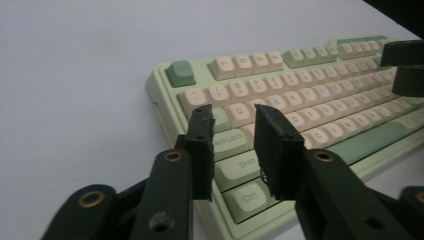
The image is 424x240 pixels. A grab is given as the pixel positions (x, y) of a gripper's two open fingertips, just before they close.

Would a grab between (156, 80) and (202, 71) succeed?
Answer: Yes

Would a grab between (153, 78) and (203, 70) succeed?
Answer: Yes

